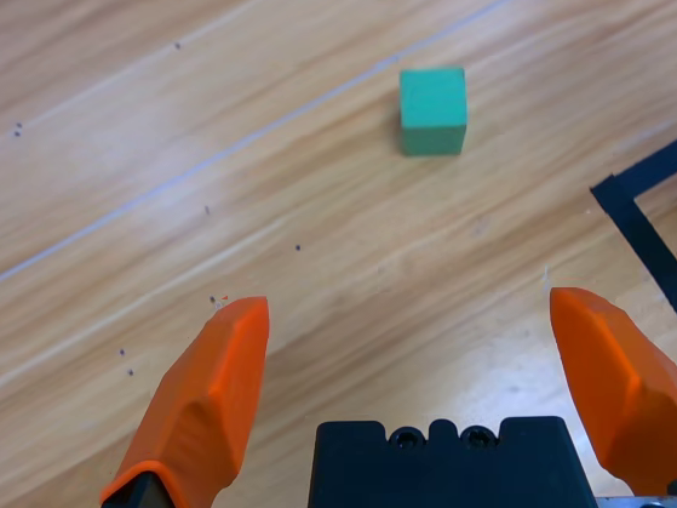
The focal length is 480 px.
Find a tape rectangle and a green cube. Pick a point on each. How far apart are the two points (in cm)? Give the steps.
Tape rectangle: pixel (649, 238), depth ≈ 30.9 cm
Green cube: pixel (432, 110), depth ≈ 29.1 cm
Offset in the image plane ≈ 16.3 cm
Depth offset = 30.9 - 29.1 = 1.8 cm
Straight-line distance = sqrt(offset in the image plane^2 + depth offset^2) = sqrt(16.3^2 + 1.8^2) = 16.4 cm
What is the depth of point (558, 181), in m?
0.320
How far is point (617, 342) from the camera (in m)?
0.105
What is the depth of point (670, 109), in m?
0.324
